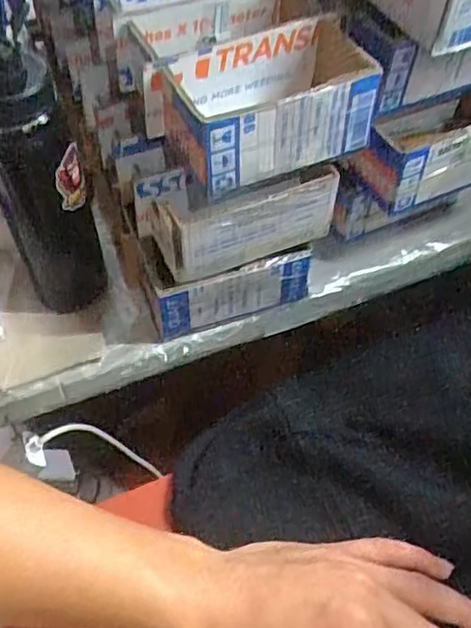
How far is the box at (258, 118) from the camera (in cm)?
50.0
